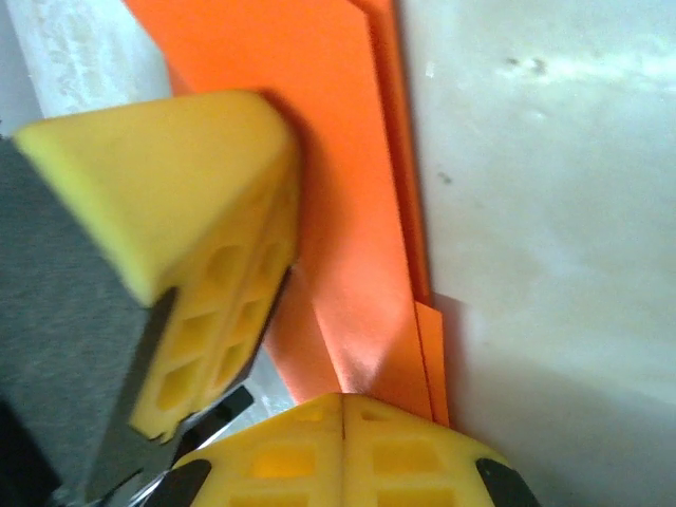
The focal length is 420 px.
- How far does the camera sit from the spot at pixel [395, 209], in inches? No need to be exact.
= 3
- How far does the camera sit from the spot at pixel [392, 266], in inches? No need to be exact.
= 3
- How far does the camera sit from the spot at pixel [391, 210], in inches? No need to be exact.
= 3
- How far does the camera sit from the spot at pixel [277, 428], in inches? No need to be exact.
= 3
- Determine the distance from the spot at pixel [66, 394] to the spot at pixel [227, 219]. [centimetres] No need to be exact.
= 4
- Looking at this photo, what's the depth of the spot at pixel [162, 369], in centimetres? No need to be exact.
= 7
